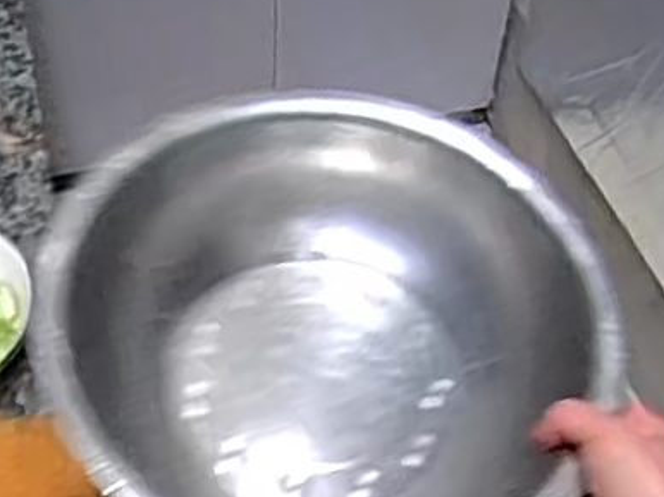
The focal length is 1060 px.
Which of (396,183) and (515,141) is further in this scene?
(515,141)

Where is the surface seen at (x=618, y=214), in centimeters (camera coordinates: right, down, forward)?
(42.5, -5.0, 159.6)

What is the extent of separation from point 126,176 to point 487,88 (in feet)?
4.667

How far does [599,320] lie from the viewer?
52.6cm

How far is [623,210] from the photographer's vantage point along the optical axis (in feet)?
5.190

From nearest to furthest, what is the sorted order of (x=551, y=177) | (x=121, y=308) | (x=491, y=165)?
1. (x=121, y=308)
2. (x=491, y=165)
3. (x=551, y=177)

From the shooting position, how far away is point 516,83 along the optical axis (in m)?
1.830

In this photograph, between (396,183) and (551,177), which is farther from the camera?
(551,177)

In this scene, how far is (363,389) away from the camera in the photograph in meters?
0.566

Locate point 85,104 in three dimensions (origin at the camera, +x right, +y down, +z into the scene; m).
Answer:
(-0.383, -0.223, 1.641)

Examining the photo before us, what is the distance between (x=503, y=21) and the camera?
1.812 meters

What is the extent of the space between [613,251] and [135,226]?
123.8cm

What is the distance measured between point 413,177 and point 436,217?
2.5cm

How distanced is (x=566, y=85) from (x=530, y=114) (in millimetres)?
143

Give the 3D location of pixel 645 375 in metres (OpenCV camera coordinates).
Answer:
(0.458, 0.186, 1.559)

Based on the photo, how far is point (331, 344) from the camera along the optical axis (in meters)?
0.575

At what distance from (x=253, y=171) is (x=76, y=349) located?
0.501 feet

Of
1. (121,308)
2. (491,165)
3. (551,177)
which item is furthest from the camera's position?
(551,177)

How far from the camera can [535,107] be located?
5.875 ft

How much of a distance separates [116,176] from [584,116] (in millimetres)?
1215

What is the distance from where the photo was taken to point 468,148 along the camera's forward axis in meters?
0.587

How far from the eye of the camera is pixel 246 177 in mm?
582
